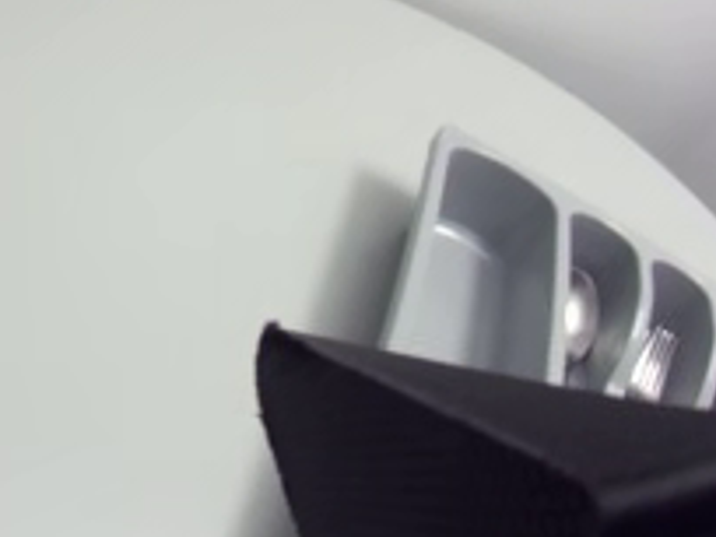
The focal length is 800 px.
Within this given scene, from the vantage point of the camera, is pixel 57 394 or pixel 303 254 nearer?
pixel 57 394

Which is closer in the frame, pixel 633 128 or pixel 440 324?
pixel 440 324

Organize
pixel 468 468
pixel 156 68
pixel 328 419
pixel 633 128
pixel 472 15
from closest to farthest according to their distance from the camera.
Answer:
pixel 468 468
pixel 328 419
pixel 156 68
pixel 472 15
pixel 633 128

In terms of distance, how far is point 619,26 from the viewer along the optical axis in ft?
2.400

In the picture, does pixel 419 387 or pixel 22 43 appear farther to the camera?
pixel 22 43

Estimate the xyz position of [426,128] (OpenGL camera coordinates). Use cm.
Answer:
(5.0, 9.6, -56.2)

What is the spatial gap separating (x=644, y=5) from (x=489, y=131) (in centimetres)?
25.9

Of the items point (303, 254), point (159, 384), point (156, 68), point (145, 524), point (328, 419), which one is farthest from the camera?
point (156, 68)

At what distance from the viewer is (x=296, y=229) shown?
43.6 cm

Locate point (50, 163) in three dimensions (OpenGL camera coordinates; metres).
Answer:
(-0.156, 0.053, -0.382)

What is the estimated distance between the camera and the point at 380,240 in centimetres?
46.2

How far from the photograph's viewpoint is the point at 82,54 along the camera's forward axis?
447mm

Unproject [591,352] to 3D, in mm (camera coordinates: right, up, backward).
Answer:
(142, -53, -466)

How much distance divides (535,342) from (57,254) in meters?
0.240

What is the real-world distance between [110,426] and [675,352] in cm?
35.2

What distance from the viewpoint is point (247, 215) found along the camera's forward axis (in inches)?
16.69

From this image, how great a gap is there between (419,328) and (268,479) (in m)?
0.131

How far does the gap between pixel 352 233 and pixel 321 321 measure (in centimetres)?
7.1

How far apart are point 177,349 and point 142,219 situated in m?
0.077

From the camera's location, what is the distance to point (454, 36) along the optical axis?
67.9cm

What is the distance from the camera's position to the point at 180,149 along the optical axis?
1.421 feet

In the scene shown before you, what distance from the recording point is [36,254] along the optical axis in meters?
0.345

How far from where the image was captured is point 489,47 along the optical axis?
2.290ft
